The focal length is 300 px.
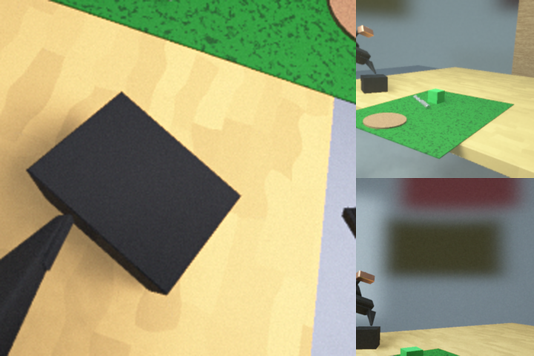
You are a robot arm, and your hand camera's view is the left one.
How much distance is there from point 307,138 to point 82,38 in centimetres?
19.0

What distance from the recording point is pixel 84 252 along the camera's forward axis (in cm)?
18.0

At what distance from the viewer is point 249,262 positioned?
0.660ft

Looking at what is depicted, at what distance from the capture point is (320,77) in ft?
0.869

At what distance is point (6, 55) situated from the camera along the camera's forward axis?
0.673 feet

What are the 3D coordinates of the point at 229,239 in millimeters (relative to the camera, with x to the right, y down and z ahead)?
(34, 40, 203)

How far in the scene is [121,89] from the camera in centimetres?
21.8

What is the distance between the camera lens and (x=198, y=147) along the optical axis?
8.58 inches

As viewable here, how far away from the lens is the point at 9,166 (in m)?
0.185

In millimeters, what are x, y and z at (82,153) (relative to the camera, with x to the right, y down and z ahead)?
(-44, -11, 140)

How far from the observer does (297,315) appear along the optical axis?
0.648 ft

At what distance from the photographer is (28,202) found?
7.12 inches

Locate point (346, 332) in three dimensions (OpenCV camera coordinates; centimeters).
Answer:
(49.9, 45.4, 90.1)
